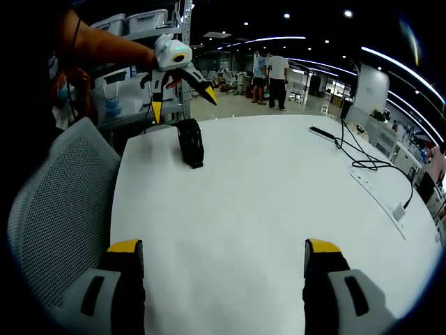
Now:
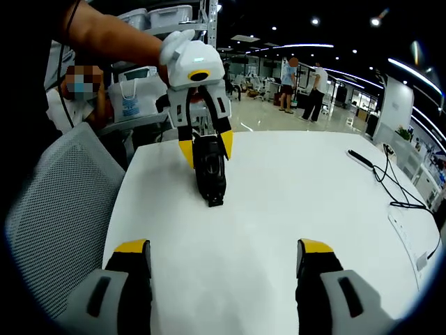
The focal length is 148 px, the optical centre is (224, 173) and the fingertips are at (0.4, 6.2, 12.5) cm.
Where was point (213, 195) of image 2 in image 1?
[194, 161]
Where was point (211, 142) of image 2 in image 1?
[190, 123]
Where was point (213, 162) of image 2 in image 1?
[193, 135]
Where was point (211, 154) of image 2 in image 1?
[192, 129]
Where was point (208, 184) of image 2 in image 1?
[190, 150]
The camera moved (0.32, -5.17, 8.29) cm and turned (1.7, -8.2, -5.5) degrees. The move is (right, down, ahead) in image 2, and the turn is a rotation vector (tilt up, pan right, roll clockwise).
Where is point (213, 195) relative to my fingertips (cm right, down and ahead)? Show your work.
Match in image 1: (194, 161)
Lens distortion: small
Corrected for the turn = (194, 161) rotated by (-1.7, 8.2, 5.5) degrees = (217, 164)
Disparity in y = 164 − 195 = -31 px
Pixels from centre = 164 − 173 = -9 px
Depth = (focal length × move down − pixels from centre × move ahead) ÷ disparity = (148 × (-5.17) − (-9) × 8.29) ÷ (-31) = (-765.16 − (-74.61)) ÷ (-31) = -690.55 ÷ (-31) = 22.3 cm
Right of the camera ≈ -1.8 cm
Down from the camera ≈ 3.4 cm
From the fingertips = (right, down, depth) − fingertips = (-1.8, 3.4, 22.3) − (0.4, 6.2, 12.5) = (-2.2, -2.8, 9.8) cm
If I closed now, would that point be between the fingertips? no
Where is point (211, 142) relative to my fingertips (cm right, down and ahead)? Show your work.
Match in image 1: (190, 123)
Lens distortion: too large to triangulate
Depth by eye ≈ 22.2 cm
Right of the camera = (x − centre x) × depth ÷ focal length = (211 − 224) × 22.2 ÷ 148 = -1.9 cm
Down from the camera = (y − centre y) × depth ÷ focal length = (142 − 173) × 22.2 ÷ 148 = -4.6 cm
From the fingertips = (right, down, depth) − fingertips = (-1.9, -4.6, 22.2) − (0.4, 6.2, 12.5) = (-2.3, -10.8, 9.7) cm
If I closed now, would that point be between the fingertips? no
